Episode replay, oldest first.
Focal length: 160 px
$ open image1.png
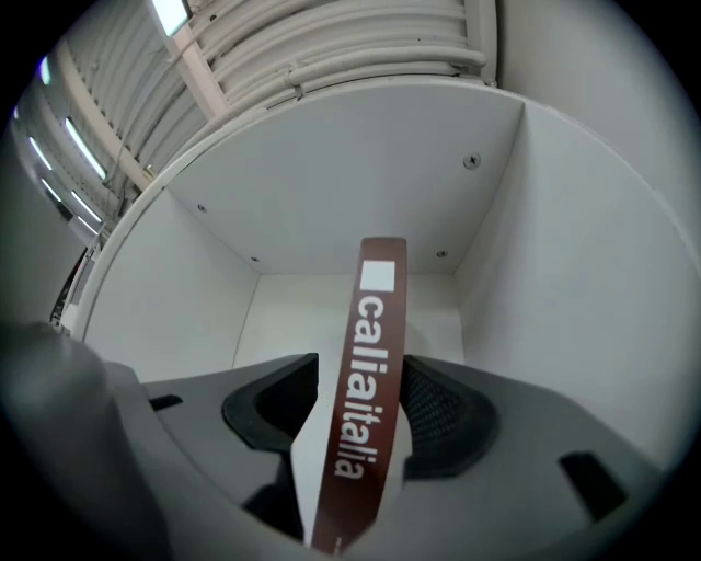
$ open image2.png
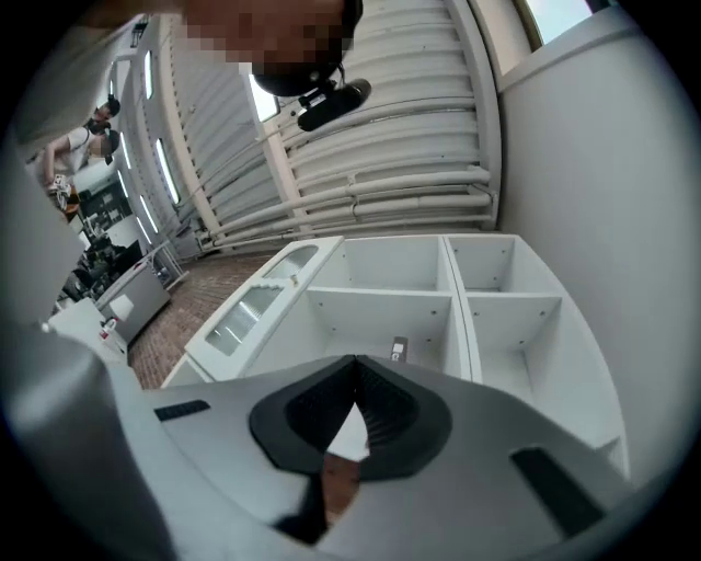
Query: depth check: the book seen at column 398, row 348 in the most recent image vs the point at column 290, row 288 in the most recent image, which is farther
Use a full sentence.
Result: Out of the book seen at column 398, row 348 in the most recent image and the point at column 290, row 288 in the most recent image, the one further from the camera is the point at column 290, row 288 in the most recent image.
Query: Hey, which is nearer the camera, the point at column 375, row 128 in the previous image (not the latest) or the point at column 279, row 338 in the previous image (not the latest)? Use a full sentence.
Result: Out of the point at column 375, row 128 in the previous image (not the latest) and the point at column 279, row 338 in the previous image (not the latest), closest to the camera is the point at column 375, row 128 in the previous image (not the latest).
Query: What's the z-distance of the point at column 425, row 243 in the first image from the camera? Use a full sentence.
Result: Looking through the camera, the point at column 425, row 243 in the first image is about 20.5 centimeters away.
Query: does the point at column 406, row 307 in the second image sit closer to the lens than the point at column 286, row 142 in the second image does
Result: Yes.
